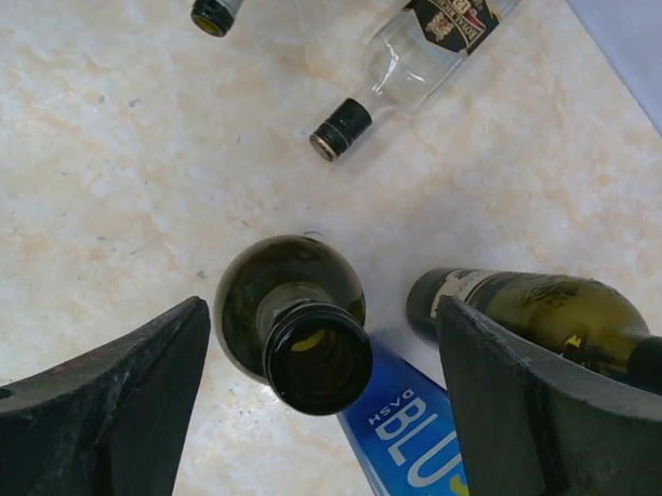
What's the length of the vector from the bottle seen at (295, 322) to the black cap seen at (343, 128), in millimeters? Around 273 millimeters.
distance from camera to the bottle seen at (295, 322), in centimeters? Around 12.1 centimeters.
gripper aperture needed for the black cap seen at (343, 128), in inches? Around 1.1 inches.
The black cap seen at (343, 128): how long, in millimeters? Around 52 millimeters.
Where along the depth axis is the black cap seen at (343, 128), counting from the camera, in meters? Around 0.370 meters.
